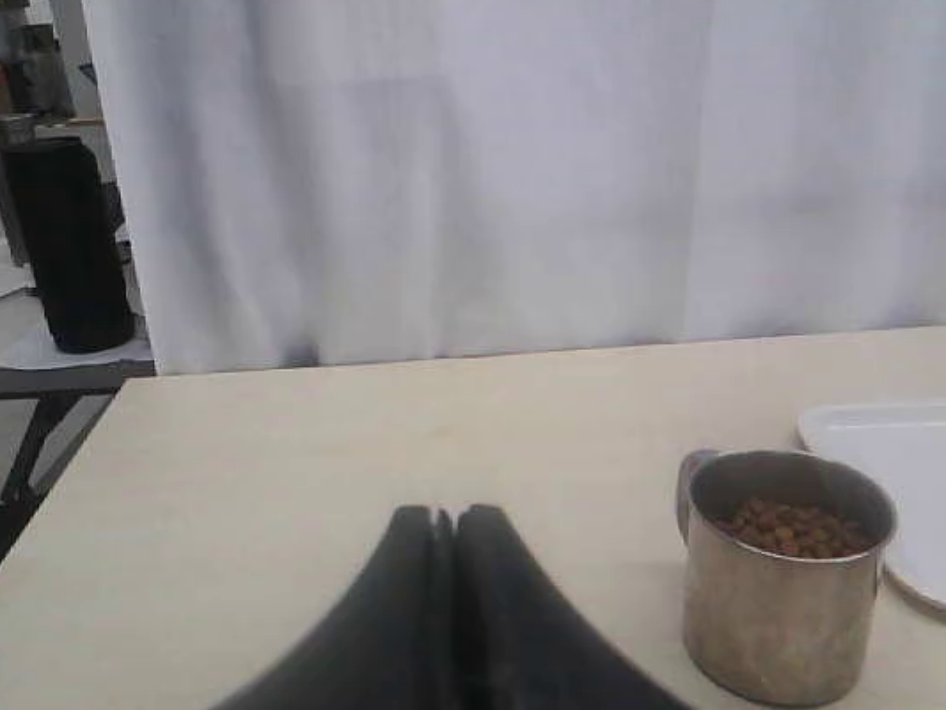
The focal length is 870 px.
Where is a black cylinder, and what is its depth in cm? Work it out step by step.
Pixel: (64, 245)
Edge pixels: (38, 139), (106, 349)
Size in pixels = sqrt((106 - 38)^2 + (349 - 139)^2) = 221 px
True size: about 18.5 cm
Depth = focal length * true size / size in pixels = 870 * 18.5 / 221 = 72.8 cm
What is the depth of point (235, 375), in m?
0.703
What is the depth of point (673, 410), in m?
0.603
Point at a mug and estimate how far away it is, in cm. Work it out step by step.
Pixel: (783, 595)
Edge pixels: (787, 451), (787, 707)
Size in pixels = 707 - 451 = 256 px
True size: about 10.8 cm
Depth = focal length * true size / size in pixels = 870 * 10.8 / 256 = 36.7 cm
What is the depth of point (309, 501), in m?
0.529
